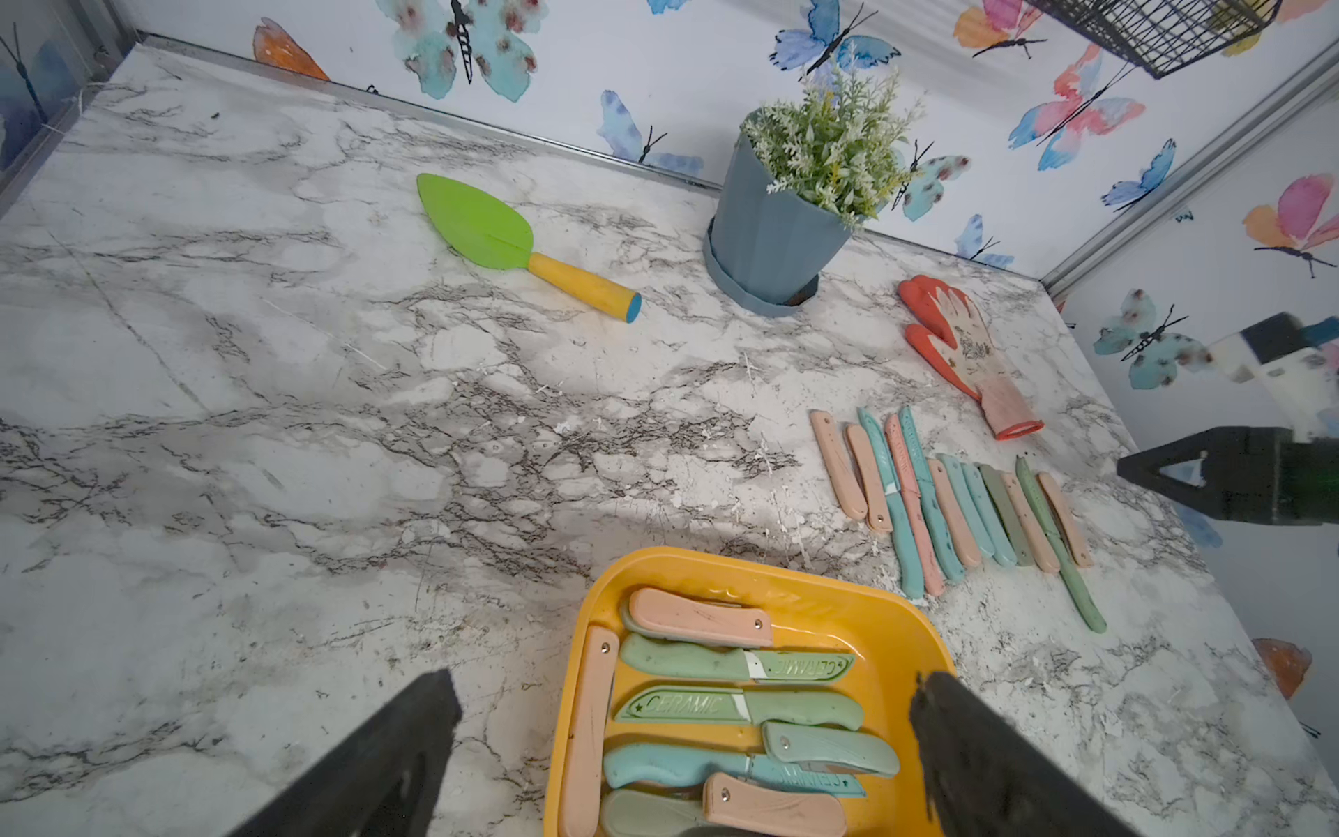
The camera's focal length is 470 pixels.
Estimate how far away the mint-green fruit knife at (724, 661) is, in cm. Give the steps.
Physical span ~ 14.8 cm
Opposite edges: (620, 652), (846, 673)
Span in pixels = sqrt((846 - 620)**2 + (673 - 652)**2) = 227 px
Distance from the camera = focal length * physical span / span in pixels = 470 * 14.8 / 227 = 30.6 cm
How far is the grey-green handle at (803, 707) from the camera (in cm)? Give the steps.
Physical span ~ 7.5 cm
Opposite edges: (747, 705), (862, 711)
Span in pixels = sqrt((862 - 747)**2 + (711 - 705)**2) = 115 px
Distance from the camera = focal length * physical span / span in pixels = 470 * 7.5 / 115 = 30.7 cm
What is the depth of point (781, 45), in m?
0.479
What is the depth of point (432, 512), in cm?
29.2
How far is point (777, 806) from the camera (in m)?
0.249
